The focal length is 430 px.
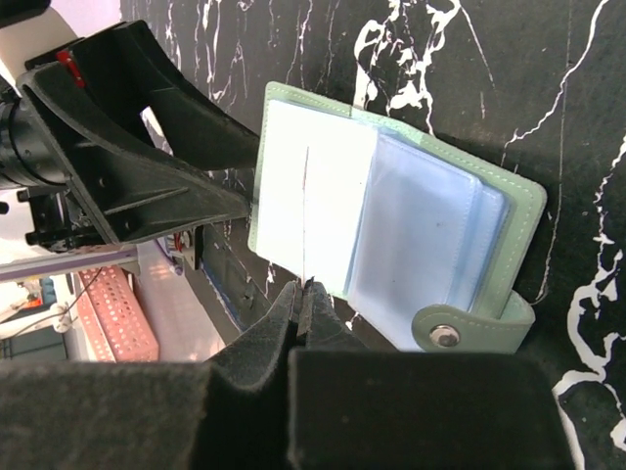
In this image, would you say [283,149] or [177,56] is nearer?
[283,149]

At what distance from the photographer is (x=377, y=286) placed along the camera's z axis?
0.21 metres

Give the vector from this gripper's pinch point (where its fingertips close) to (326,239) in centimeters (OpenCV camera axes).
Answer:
(1.1, -1.7, 7.7)

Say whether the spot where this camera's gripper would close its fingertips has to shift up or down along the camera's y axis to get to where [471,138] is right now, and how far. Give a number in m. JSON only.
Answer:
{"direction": "up", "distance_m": 0.056}

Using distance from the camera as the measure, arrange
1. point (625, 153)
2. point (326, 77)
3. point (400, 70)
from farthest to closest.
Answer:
1. point (326, 77)
2. point (400, 70)
3. point (625, 153)

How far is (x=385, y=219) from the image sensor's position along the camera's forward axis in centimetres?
19.3

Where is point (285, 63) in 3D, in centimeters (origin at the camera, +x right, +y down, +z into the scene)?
(-1.7, -10.7, 26.6)

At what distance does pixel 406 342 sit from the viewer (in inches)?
7.64

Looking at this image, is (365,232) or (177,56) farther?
(177,56)

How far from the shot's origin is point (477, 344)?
0.14 meters

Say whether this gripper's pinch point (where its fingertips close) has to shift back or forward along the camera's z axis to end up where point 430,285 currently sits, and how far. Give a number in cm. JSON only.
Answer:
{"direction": "forward", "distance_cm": 2.6}

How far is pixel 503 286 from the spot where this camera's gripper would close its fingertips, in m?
0.07

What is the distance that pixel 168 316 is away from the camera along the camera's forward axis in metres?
0.69

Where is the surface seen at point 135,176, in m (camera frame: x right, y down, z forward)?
(-0.097, -0.032, 0.235)

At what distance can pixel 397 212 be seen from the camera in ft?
0.61

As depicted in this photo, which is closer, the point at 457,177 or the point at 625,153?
the point at 625,153

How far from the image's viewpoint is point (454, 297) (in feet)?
0.55

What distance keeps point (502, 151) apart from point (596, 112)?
0.03m

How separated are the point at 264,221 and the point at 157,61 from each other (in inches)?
4.80

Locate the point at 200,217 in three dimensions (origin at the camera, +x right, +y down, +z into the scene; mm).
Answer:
(-65, -10, 248)

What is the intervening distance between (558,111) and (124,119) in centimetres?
23.0

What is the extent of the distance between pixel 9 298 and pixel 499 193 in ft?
5.03

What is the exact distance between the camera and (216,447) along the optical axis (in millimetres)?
36

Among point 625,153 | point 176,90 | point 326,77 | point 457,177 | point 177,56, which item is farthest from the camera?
point 177,56

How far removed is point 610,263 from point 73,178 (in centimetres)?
24.2

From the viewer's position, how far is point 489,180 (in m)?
0.15

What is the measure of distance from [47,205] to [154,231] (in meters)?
0.27
